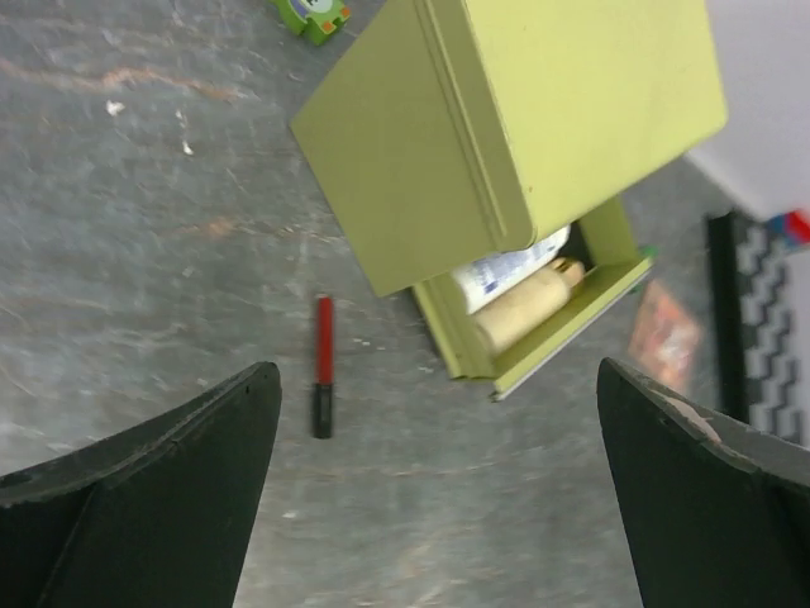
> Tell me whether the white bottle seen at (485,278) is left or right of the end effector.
right
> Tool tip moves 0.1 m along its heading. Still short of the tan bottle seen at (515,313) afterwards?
yes
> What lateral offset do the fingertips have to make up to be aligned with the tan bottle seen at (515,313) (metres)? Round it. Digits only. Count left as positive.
-0.06
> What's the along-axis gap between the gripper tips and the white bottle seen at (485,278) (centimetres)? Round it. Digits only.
21
